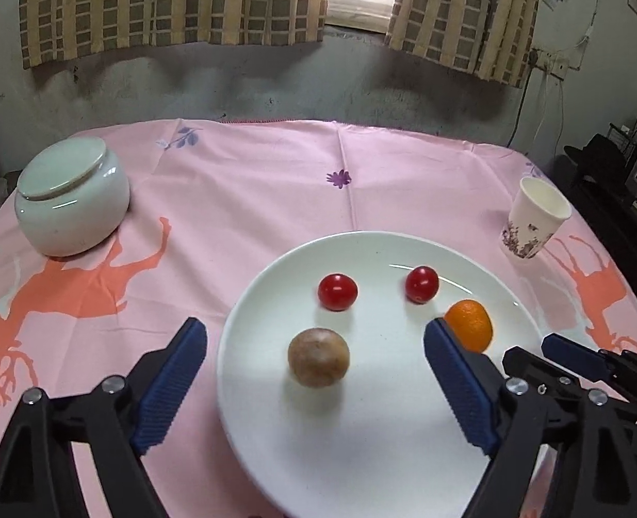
I need to know which of the pink tablecloth at 263,196 and the brown round fruit at 319,356 is farther from the camera. That would be the pink tablecloth.
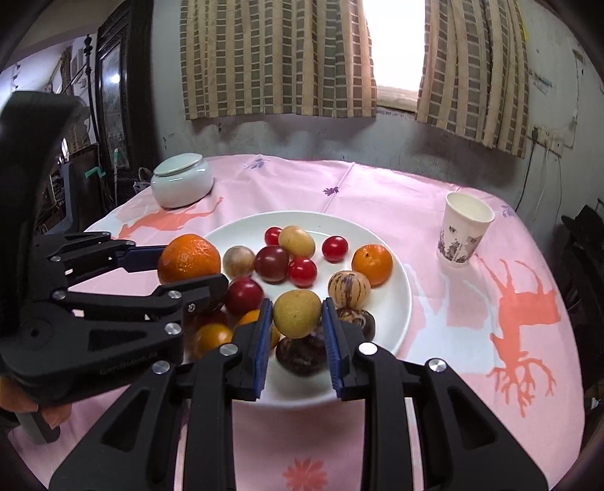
I need to know which of the surface at 409,344 and the yellow round fruit at 297,312 is farther from the camera. That would be the surface at 409,344.
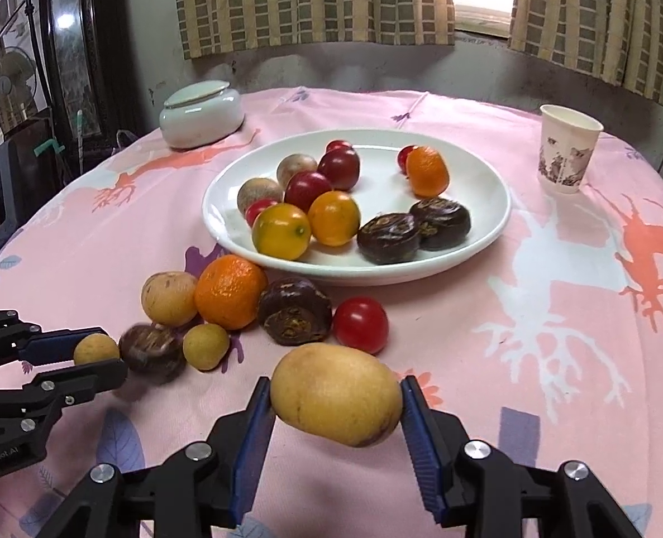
I need to know which of the large yellow oval fruit at 336,395 and the small fruit at 96,349 is farther from the camera. That would be the small fruit.
